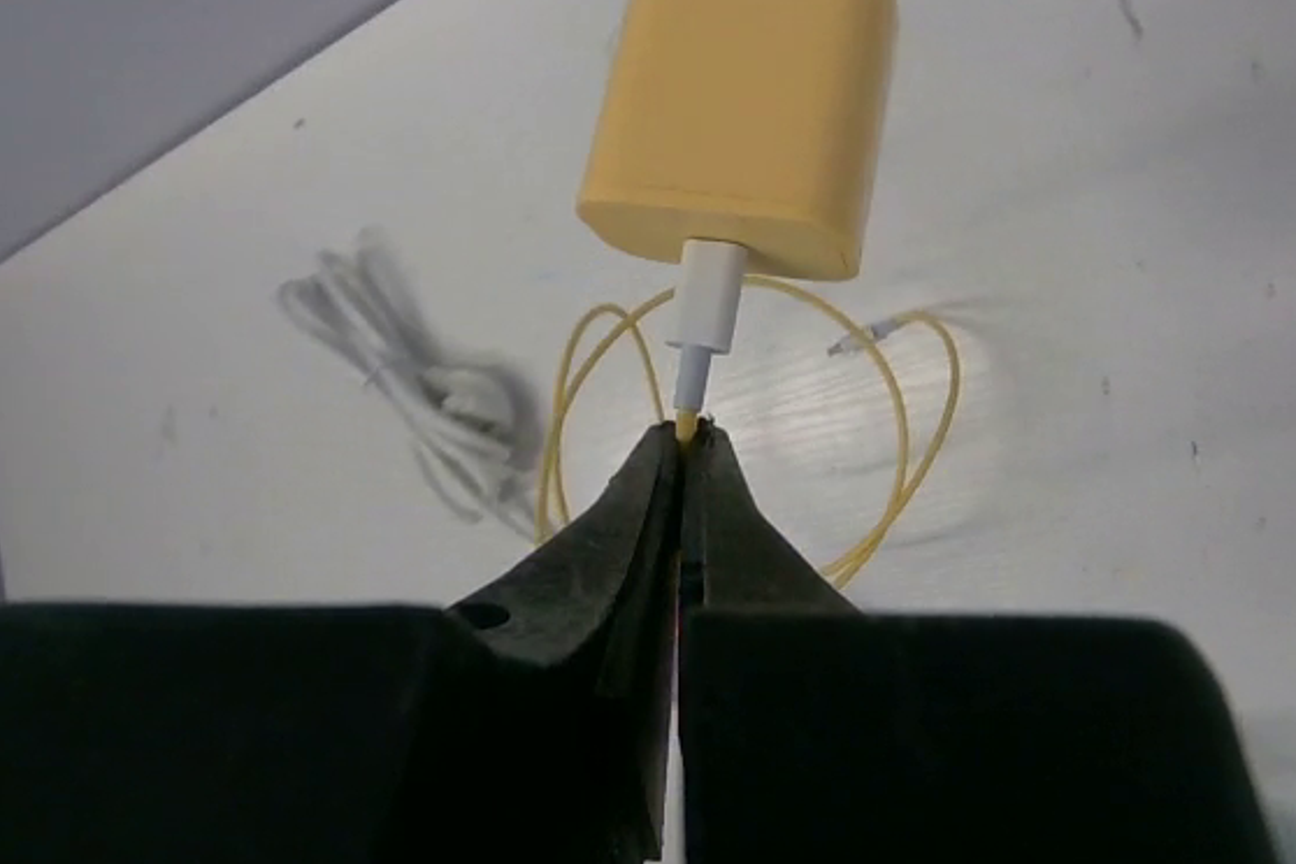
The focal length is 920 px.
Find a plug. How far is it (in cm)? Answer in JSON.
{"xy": [744, 101], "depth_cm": 12.7}
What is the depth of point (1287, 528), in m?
0.300
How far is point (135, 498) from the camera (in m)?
0.601
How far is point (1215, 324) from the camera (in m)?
0.310
